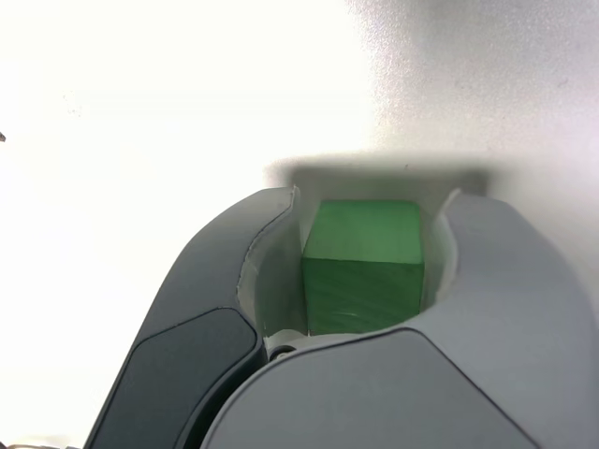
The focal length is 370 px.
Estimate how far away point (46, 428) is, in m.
0.368
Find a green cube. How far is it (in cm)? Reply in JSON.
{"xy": [364, 267], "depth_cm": 11.2}
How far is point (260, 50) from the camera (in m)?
0.127
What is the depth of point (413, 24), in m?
0.113
